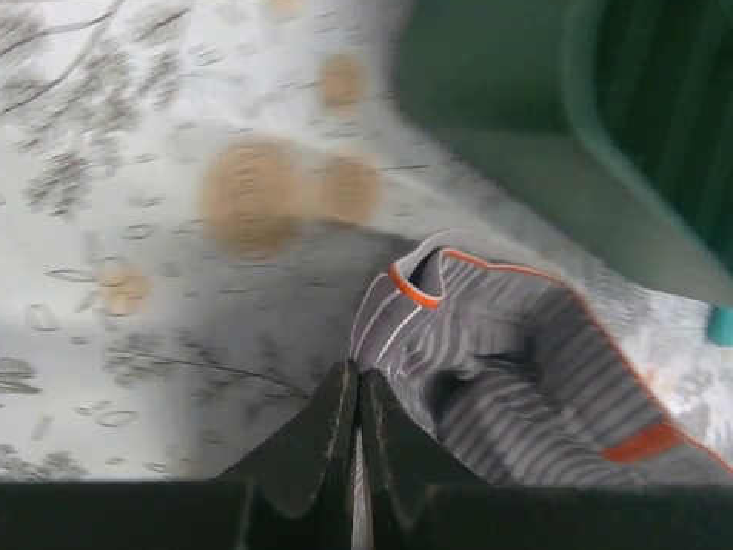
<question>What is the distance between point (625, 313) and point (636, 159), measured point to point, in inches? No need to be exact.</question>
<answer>7 inches</answer>
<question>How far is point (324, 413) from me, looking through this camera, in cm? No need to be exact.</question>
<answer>11 centimeters</answer>
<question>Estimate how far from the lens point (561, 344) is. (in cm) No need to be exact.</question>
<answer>25 centimeters</answer>
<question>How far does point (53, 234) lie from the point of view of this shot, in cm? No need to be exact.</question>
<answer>16 centimeters</answer>
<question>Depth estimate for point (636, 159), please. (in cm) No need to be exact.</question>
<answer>27 centimeters</answer>
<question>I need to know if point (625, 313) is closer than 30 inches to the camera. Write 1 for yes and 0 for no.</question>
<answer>1</answer>
